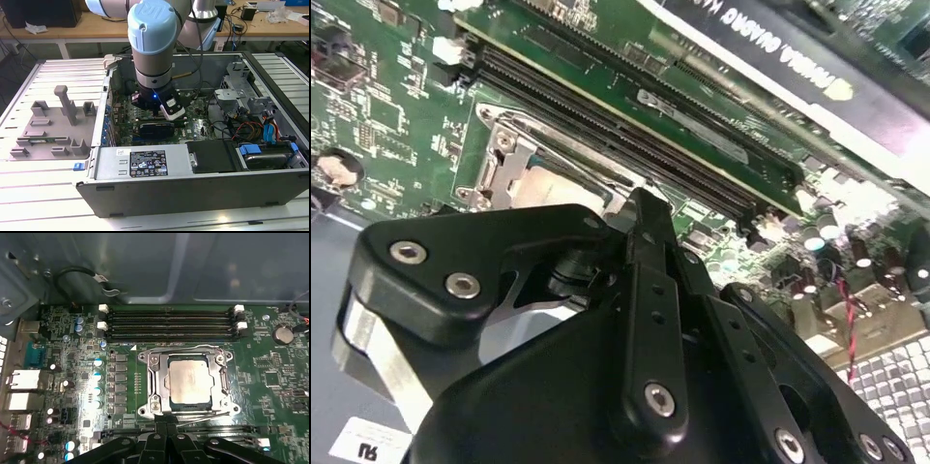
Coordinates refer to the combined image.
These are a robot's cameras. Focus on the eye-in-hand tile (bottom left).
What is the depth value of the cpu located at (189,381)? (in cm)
19.3 cm
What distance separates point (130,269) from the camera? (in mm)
175 mm
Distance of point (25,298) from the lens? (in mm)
154 mm
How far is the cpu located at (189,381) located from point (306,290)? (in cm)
16.2 cm
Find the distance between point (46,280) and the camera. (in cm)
17.4 cm
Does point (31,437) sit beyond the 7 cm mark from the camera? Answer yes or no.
Yes
